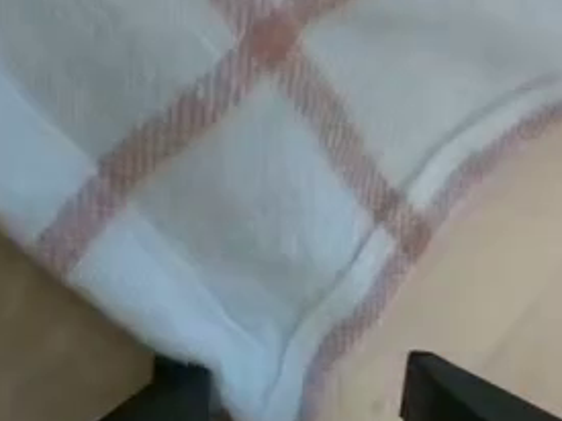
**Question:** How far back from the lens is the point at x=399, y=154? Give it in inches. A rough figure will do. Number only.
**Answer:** 5

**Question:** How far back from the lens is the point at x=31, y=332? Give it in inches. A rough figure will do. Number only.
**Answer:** 4

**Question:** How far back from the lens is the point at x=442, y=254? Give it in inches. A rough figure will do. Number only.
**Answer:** 5

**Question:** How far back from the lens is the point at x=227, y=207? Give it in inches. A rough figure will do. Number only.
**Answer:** 4

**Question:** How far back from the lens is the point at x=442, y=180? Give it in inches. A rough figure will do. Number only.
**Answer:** 5

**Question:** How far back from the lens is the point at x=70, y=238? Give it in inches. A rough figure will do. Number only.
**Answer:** 4

